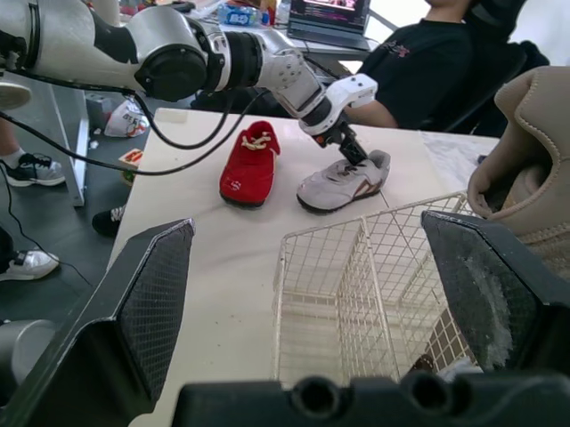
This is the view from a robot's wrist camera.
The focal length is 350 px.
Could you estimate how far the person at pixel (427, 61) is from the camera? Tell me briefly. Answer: The estimated depth of the person at pixel (427, 61) from the camera is 90.2 cm.
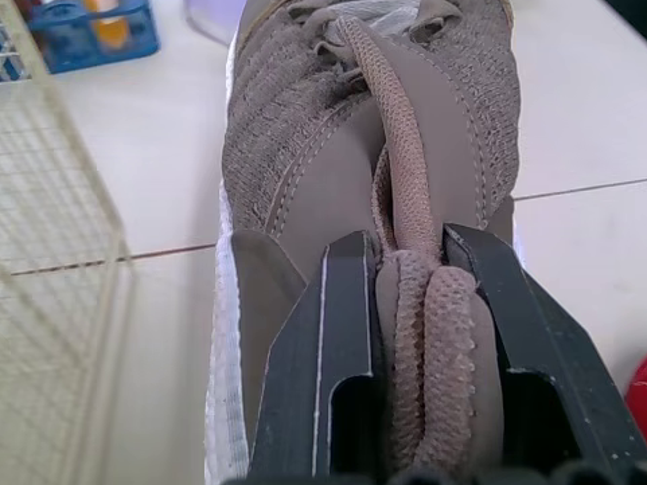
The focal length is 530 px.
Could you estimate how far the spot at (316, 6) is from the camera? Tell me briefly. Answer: The estimated depth of the spot at (316, 6) from the camera is 16.3 cm.
